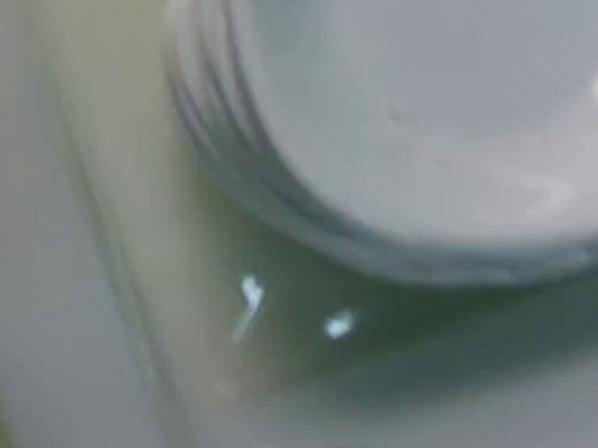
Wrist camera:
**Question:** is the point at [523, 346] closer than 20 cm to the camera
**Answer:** No.

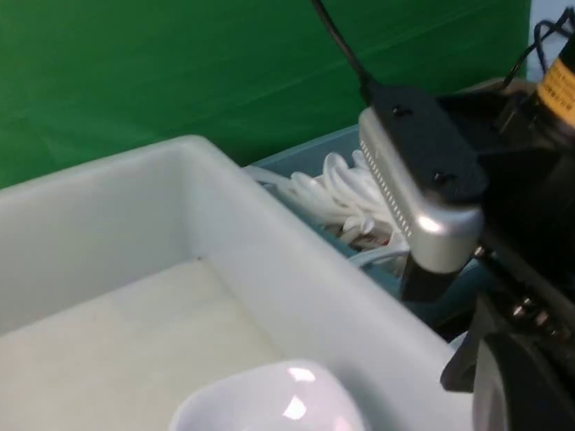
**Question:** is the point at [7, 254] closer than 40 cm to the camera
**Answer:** No.

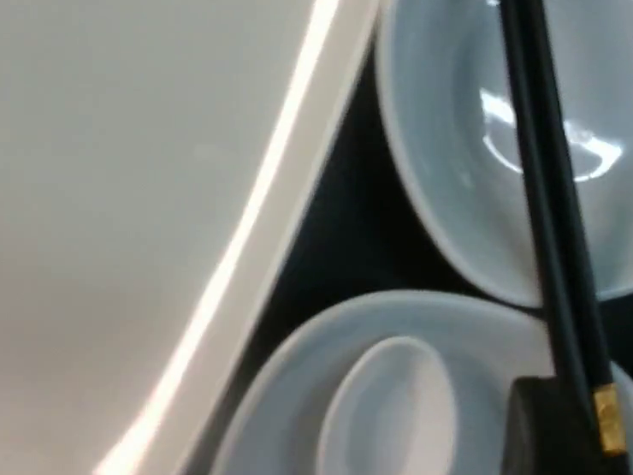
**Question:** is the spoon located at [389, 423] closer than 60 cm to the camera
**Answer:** Yes.

